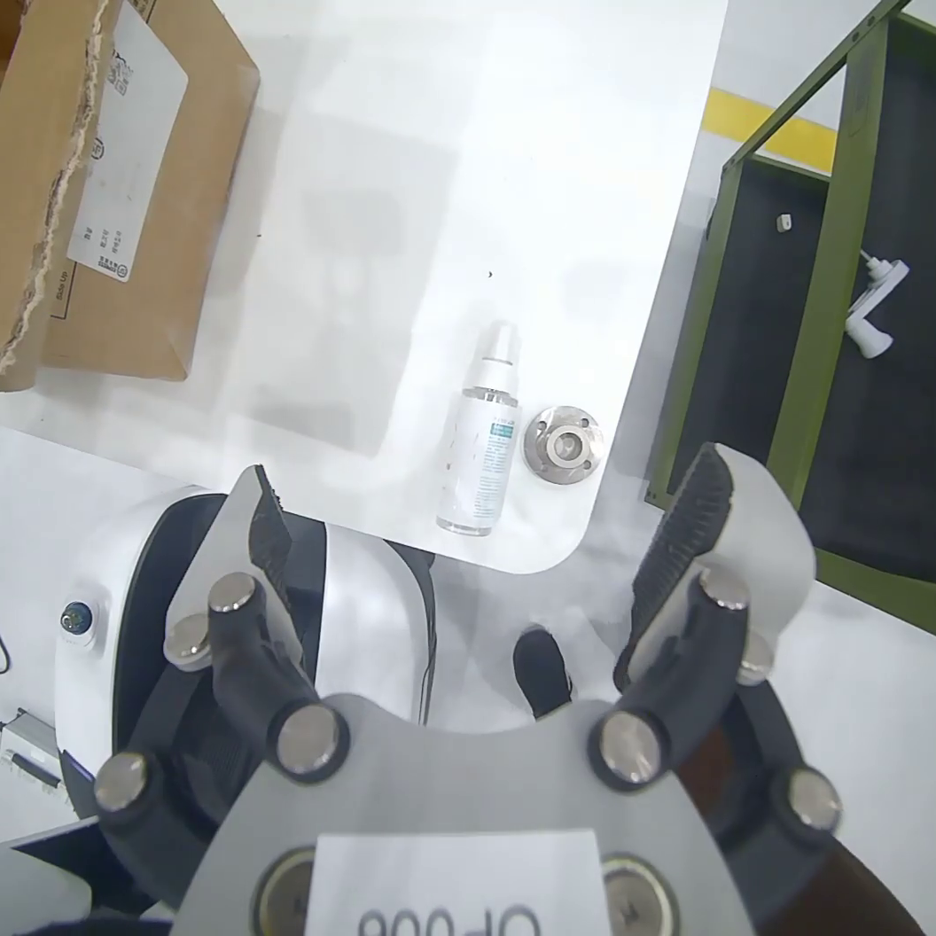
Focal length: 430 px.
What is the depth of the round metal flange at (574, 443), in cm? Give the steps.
Real span ≈ 5.8 cm
Edge pixels: (523, 449), (604, 441)
Span in the image = √((604 − 523)² + (449 − 441)²) = 81 px
Depth = focal length × real span / span in the image = 430 × 5.8 / 81 = 30.8 cm
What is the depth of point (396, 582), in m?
0.65
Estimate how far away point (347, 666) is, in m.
0.62
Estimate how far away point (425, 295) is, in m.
0.31
